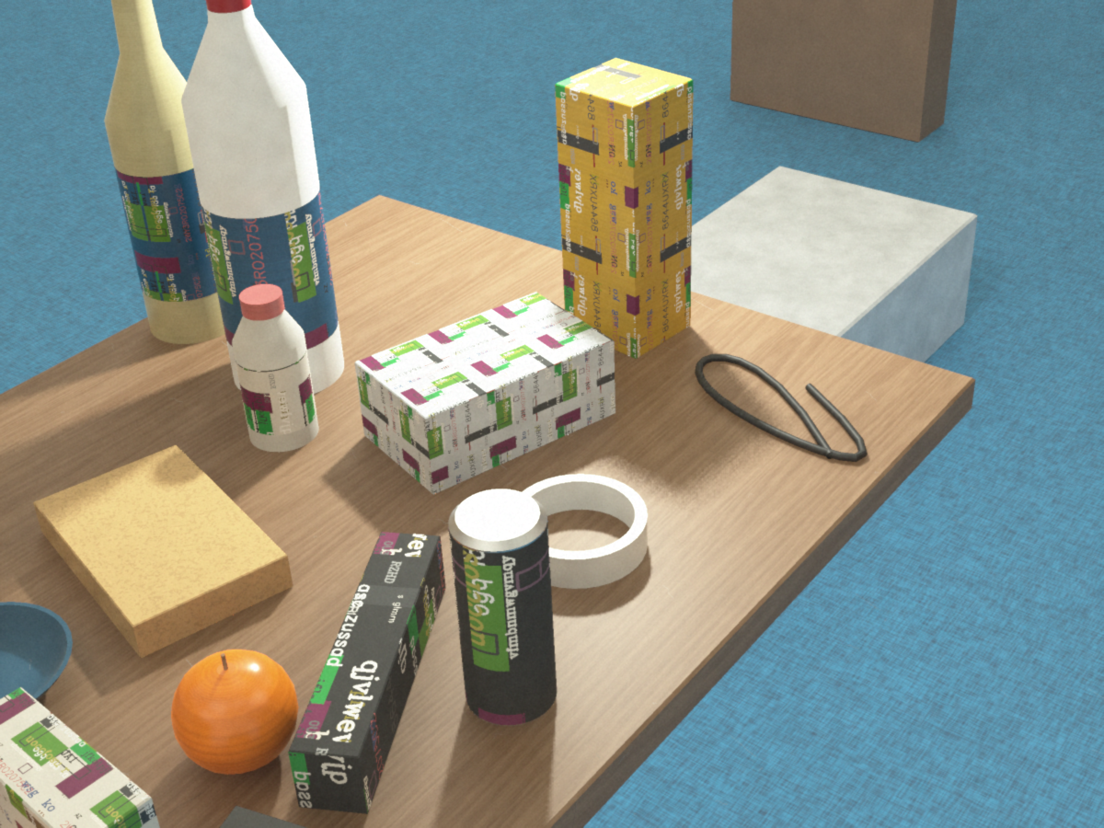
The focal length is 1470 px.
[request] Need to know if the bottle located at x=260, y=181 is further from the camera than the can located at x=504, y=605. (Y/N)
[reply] Y.
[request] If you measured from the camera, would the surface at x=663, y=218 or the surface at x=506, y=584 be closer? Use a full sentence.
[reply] Of the two, the surface at x=663, y=218 and the surface at x=506, y=584, the one nearest the camera is the surface at x=506, y=584.
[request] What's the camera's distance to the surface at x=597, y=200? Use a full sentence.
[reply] The estimated depth of the surface at x=597, y=200 from the camera is 1116 mm.
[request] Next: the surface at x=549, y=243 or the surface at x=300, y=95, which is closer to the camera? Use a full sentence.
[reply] Of the surface at x=300, y=95 and the surface at x=549, y=243, the one nearer the lens is the surface at x=300, y=95.
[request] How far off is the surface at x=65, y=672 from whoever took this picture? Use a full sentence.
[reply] Along the camera's viewing axis, the surface at x=65, y=672 is 888 mm out.
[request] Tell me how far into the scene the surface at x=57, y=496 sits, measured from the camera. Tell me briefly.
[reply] The camera depth at the surface at x=57, y=496 is 996 mm.
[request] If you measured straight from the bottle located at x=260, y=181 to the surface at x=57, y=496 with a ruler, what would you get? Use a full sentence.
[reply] The distance from the bottle located at x=260, y=181 to the surface at x=57, y=496 is 259 mm.
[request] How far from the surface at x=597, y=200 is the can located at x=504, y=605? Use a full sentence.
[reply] The vector from the can located at x=504, y=605 to the surface at x=597, y=200 has a length of 432 mm.
